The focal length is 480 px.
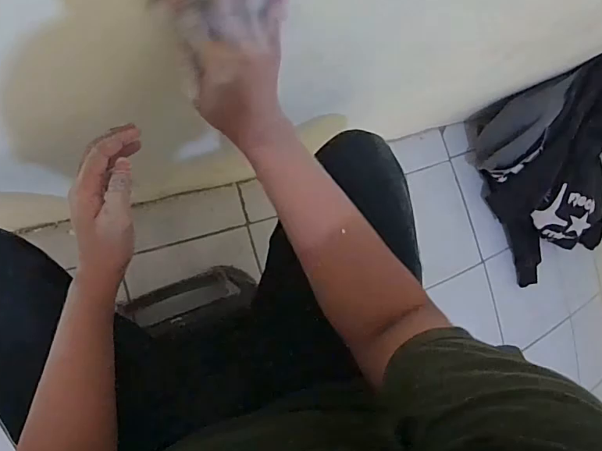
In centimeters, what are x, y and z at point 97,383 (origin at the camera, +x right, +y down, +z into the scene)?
(-17.6, 15.0, 39.3)

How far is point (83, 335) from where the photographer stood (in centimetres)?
39.3

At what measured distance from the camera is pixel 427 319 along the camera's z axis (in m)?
0.439

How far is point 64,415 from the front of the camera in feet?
1.224

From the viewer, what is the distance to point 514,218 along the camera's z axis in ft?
4.019

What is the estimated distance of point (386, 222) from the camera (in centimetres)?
63.5

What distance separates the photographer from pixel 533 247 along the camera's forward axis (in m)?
1.246

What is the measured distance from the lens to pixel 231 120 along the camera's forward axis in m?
0.409

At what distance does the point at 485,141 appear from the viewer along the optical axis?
1182mm

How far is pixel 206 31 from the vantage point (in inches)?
13.97

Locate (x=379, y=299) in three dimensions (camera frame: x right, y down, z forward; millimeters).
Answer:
(72, 67, 429)
